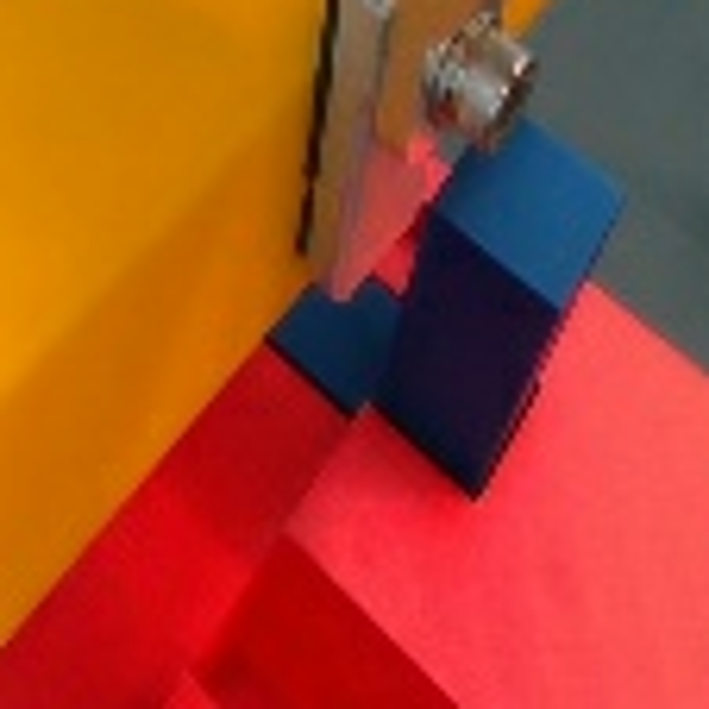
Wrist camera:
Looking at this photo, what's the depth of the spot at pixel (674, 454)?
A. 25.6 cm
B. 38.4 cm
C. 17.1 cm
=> A.
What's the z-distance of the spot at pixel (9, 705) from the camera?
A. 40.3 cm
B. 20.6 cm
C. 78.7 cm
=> B.
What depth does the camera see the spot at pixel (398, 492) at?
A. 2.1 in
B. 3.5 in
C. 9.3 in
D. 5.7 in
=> C.
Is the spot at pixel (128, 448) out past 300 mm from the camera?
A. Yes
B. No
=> B.
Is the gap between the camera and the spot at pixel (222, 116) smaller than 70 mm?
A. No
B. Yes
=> A.
